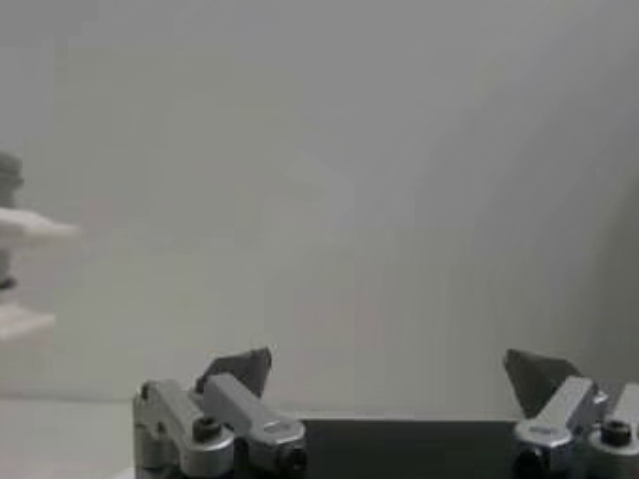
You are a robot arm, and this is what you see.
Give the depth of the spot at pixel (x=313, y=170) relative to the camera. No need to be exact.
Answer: roughly 29 in
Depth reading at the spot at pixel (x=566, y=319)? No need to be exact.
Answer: roughly 30 in
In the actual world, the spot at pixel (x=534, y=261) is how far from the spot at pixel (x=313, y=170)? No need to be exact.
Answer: roughly 12 in
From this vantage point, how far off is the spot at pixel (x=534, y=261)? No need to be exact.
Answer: roughly 30 in
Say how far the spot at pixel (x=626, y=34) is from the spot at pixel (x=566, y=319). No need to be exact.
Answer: roughly 15 in
